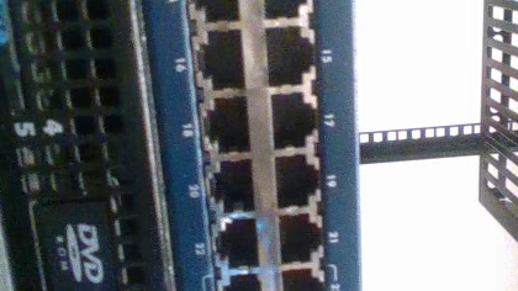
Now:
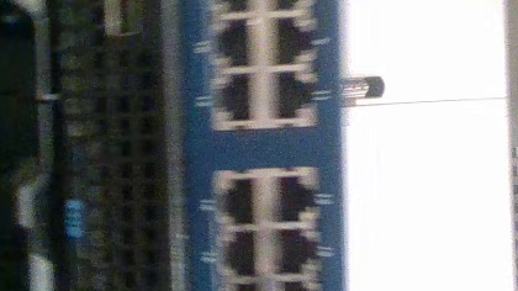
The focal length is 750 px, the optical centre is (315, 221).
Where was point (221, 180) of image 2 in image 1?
out of view
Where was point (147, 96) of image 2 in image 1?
out of view
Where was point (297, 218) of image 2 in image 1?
[290, 14]
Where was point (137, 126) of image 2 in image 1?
out of view
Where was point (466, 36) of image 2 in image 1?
out of view
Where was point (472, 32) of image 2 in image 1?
out of view
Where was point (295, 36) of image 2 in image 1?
out of view
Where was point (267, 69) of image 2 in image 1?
out of view
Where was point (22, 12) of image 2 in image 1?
out of view
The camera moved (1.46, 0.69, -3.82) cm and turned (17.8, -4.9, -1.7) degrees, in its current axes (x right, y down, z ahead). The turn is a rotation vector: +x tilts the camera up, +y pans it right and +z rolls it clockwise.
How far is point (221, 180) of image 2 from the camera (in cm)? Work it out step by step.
Same point in image 1: out of view, so can't triangulate
Depth by eye ≈ 20.1 cm
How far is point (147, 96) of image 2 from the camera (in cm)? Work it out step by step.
Same point in image 1: out of view, so can't triangulate
Depth by eye ≈ 19.1 cm
